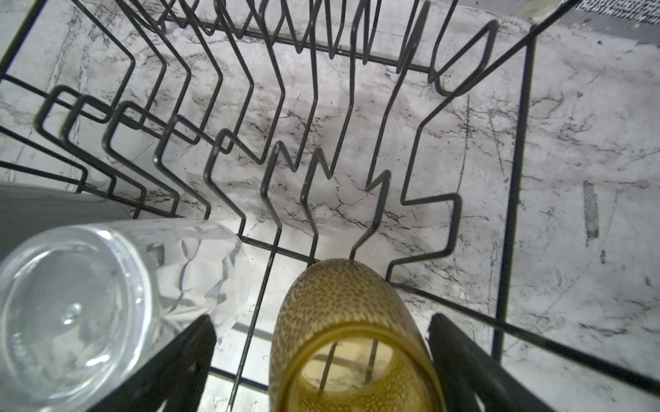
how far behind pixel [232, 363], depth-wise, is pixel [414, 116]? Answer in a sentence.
It's 3.0 centimetres deeper.
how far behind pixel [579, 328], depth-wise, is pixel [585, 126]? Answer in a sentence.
It's 2.7 centimetres deeper.
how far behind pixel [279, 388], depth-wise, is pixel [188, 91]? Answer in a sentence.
It's 14.6 centimetres deeper.
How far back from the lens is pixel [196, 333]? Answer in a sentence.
It's about 8.0 centimetres away.
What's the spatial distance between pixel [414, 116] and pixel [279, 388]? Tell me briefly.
Roughly 19.5 centimetres.
